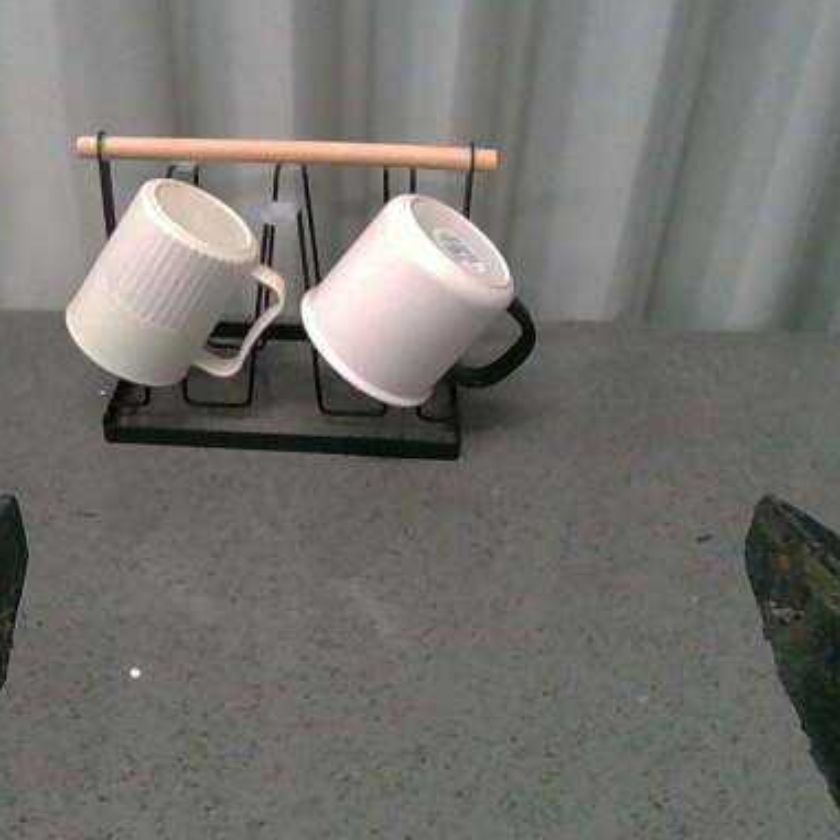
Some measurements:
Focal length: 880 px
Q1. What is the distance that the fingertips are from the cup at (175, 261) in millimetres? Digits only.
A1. 380

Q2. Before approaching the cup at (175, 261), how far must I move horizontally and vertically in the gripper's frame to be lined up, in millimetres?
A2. left 74, down 138

